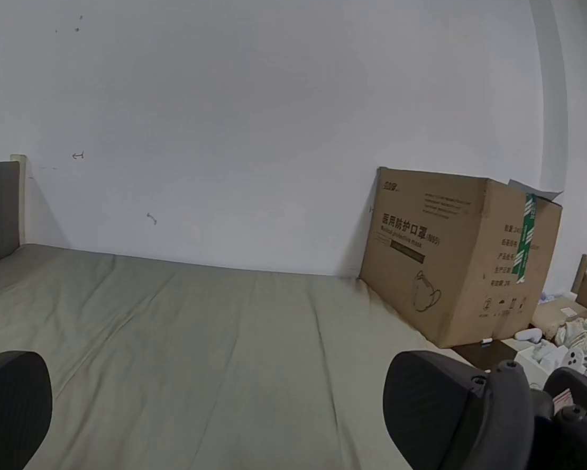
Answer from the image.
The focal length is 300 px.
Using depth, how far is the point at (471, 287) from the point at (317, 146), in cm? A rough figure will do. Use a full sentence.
A straight line from the point at (471, 287) to the point at (317, 146) would be 78cm long.
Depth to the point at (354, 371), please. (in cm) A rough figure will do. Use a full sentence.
From where the picture was taken, the point at (354, 371) is about 66cm away.
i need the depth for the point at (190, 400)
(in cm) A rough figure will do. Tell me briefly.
Measured from the camera, the point at (190, 400) is 46cm away.
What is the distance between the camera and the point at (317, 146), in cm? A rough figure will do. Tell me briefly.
The scene depth at the point at (317, 146) is 121cm.
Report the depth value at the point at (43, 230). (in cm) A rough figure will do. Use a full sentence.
In camera coordinates, the point at (43, 230) has a depth of 95cm.
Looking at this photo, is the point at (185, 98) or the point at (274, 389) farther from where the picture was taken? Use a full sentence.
Of the point at (185, 98) and the point at (274, 389), the one sitting further away is the point at (185, 98).
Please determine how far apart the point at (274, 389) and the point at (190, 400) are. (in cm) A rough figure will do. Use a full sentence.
The Euclidean distance from the point at (274, 389) to the point at (190, 400) measures 17cm.
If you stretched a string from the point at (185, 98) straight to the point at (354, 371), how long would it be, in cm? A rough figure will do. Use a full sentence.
The point at (185, 98) and the point at (354, 371) sit about 106cm from each other.
